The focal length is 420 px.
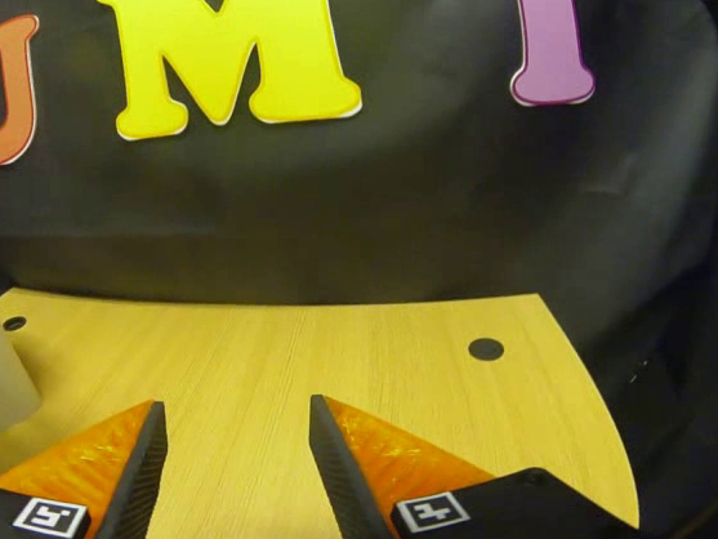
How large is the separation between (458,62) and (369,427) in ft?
1.579

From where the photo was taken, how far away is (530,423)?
46.2 centimetres

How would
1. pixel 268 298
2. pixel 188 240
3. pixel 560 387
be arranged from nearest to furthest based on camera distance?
1. pixel 560 387
2. pixel 188 240
3. pixel 268 298

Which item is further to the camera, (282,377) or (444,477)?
(282,377)

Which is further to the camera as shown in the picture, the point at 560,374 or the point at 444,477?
the point at 560,374

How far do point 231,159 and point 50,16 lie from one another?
38.4 centimetres

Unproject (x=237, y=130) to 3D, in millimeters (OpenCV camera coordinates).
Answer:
(-150, -202, 484)

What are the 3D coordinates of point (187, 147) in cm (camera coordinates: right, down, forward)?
(-22.5, -18.5, 49.3)

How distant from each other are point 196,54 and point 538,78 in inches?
17.76

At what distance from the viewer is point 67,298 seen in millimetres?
695

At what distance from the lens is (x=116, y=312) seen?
66.8 cm

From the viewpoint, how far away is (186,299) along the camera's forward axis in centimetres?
69.4

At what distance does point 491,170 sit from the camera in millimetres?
539

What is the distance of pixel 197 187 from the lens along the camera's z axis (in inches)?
20.98

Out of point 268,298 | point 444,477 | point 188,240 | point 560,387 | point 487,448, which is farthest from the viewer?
point 268,298

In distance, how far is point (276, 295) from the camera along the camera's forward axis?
68.9cm

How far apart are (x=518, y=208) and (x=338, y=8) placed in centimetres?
39.6

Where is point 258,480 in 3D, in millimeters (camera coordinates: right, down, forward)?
(-90, 269, 394)

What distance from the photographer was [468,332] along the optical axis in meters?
0.643

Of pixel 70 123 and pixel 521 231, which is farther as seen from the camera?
pixel 521 231

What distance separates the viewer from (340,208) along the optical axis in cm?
56.7

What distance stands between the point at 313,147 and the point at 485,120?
0.233 m

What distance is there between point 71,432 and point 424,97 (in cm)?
66.9
